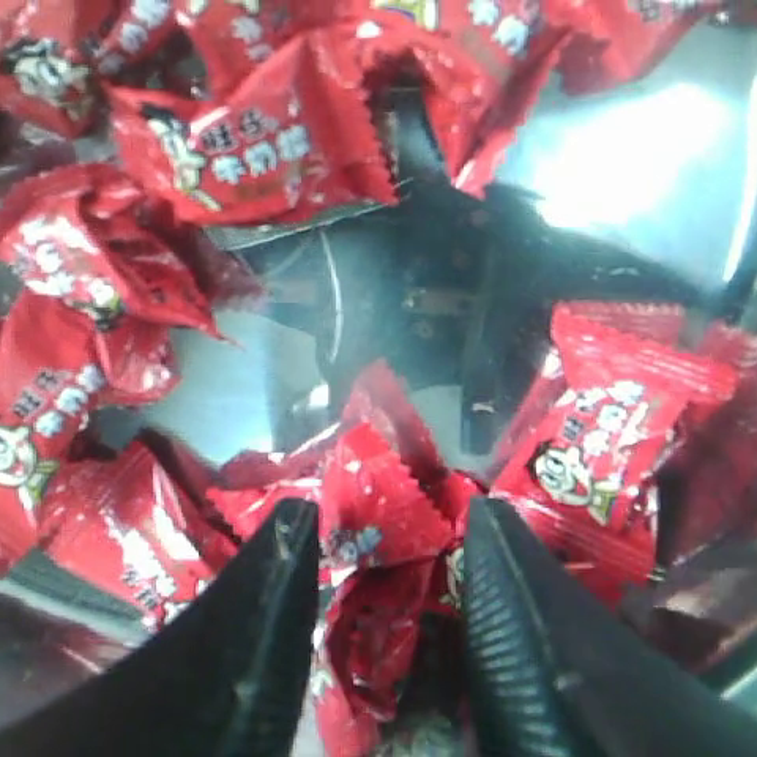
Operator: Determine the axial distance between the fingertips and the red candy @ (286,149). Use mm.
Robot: 10 millimeters
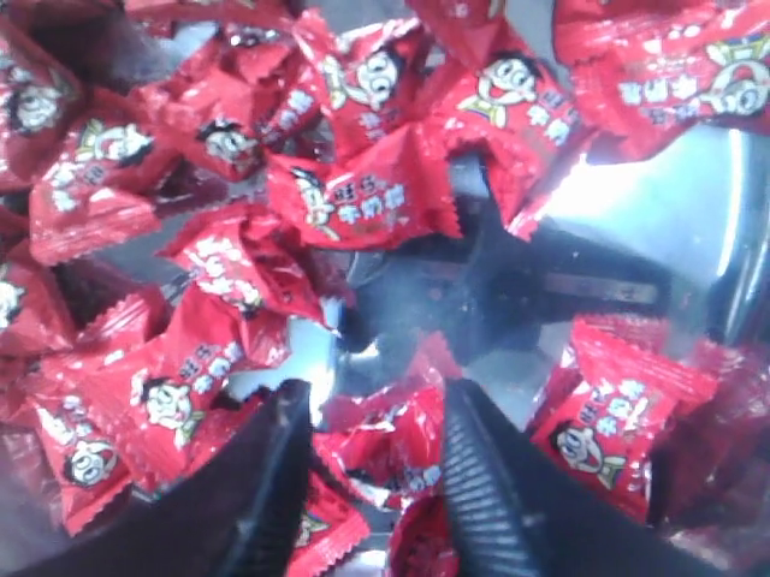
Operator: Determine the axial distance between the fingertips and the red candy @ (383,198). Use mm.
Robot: 12 millimeters
